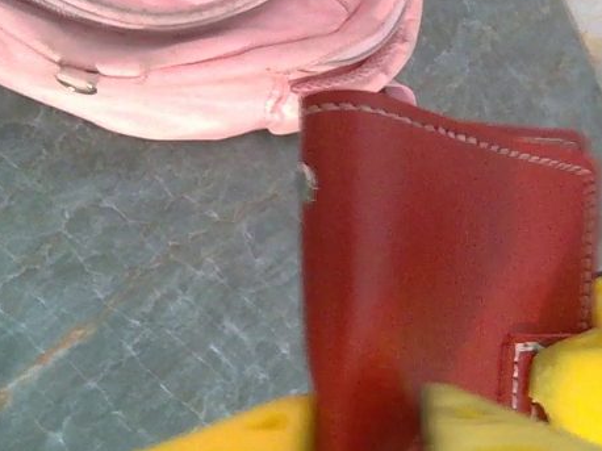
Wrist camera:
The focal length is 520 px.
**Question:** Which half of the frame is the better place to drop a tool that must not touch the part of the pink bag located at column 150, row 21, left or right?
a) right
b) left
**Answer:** a) right

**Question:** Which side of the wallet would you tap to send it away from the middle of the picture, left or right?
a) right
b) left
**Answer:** b) left

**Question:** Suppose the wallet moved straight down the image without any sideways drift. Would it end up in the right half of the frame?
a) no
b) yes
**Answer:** b) yes

